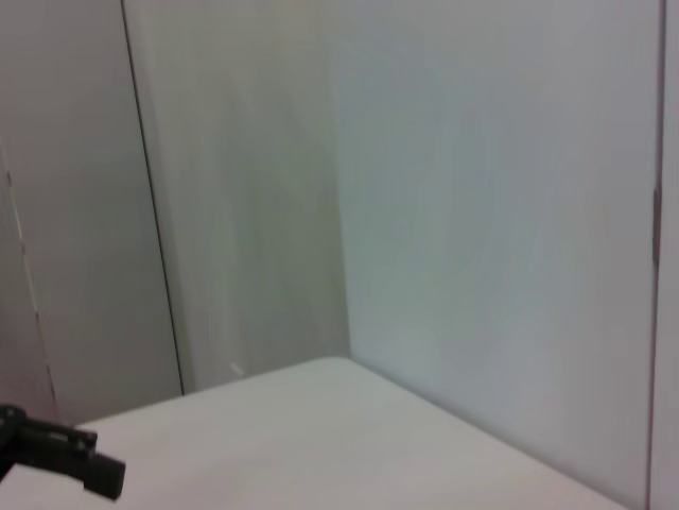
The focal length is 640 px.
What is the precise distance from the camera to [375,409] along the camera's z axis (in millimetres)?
643

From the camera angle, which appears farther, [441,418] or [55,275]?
[55,275]

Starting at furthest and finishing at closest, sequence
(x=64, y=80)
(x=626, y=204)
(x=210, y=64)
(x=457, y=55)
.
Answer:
(x=64, y=80) > (x=210, y=64) > (x=457, y=55) > (x=626, y=204)

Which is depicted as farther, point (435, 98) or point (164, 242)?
point (164, 242)

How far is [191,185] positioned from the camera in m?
1.259

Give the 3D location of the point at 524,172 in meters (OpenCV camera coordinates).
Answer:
(0.133, -0.063, 0.483)

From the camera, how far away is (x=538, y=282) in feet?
1.628

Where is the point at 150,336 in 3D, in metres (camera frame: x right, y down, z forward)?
(-0.469, 0.190, 1.539)

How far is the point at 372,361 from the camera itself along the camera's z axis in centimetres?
73.6

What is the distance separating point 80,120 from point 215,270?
1.548 feet

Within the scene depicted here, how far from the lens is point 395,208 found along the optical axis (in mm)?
642

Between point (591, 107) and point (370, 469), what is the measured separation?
328mm

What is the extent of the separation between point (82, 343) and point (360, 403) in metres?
1.029

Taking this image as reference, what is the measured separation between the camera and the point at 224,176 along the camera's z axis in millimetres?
1102

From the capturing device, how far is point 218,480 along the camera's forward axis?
53.9 cm

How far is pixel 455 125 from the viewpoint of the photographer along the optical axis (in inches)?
21.19

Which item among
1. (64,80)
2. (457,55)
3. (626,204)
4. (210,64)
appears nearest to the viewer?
(626,204)

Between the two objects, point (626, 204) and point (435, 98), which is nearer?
point (626, 204)

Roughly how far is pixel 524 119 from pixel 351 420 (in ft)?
1.065

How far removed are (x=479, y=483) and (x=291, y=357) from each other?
1.787 feet

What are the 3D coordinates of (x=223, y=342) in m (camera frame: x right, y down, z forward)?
(-0.247, 0.172, 1.287)

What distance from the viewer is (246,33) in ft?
3.000

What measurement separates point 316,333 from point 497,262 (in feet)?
1.415
